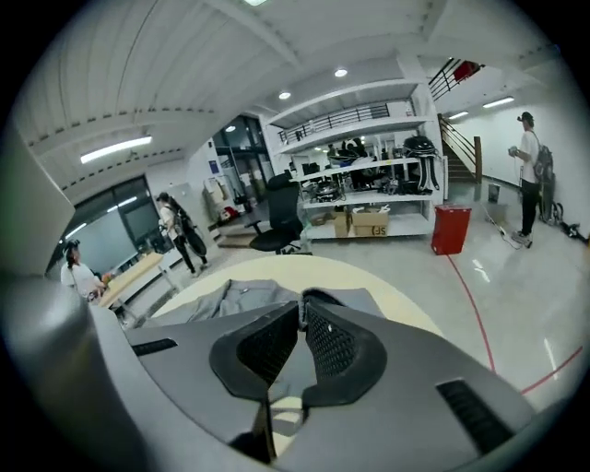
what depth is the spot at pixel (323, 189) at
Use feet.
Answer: 5.7 feet
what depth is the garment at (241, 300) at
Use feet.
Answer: 1.3 feet
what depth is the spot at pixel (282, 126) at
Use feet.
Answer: 5.8 feet
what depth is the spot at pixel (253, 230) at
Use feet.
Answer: 9.7 feet
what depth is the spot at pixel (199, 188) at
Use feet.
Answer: 11.4 feet
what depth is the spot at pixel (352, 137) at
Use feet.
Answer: 5.4 feet
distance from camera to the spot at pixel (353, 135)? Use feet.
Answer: 5.0 feet
